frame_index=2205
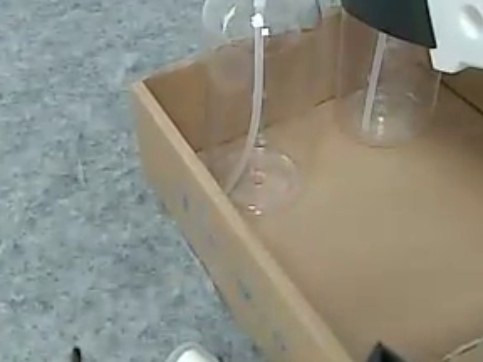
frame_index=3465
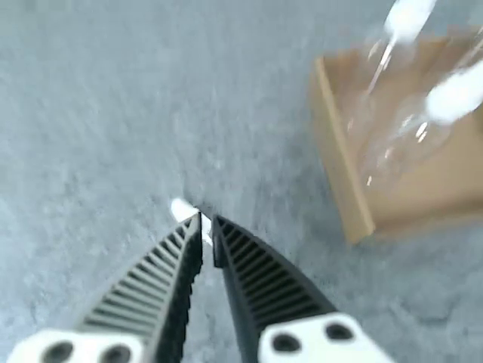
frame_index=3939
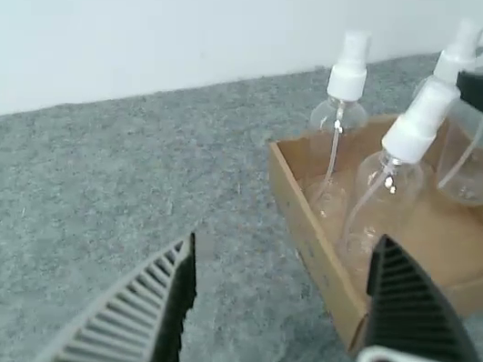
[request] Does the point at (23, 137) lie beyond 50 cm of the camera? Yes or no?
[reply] No.
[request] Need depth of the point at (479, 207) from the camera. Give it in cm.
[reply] 32.0 cm.
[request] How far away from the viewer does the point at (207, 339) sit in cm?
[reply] 25.1 cm.
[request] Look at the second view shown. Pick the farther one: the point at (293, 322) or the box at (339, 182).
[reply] The box at (339, 182).
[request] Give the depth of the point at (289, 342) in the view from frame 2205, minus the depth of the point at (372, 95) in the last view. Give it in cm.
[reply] -21.4 cm.
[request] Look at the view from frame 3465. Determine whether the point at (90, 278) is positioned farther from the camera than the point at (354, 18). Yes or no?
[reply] No.
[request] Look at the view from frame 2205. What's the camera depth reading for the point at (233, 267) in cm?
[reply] 28.3 cm.
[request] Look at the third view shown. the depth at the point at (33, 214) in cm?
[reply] 32.2 cm.
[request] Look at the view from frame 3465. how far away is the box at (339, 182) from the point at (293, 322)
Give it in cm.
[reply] 21.0 cm.
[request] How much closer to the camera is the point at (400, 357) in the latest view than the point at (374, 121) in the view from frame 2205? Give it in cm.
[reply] 29.1 cm.
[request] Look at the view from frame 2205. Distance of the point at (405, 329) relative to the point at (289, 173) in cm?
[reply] 9.3 cm.
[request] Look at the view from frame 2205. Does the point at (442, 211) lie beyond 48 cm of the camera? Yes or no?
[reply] No.
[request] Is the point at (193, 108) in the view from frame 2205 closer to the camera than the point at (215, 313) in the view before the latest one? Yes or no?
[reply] No.
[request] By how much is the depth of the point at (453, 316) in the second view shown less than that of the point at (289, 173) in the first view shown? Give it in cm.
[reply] 10.0 cm.
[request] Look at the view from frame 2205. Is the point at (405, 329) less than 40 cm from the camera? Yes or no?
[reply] Yes.
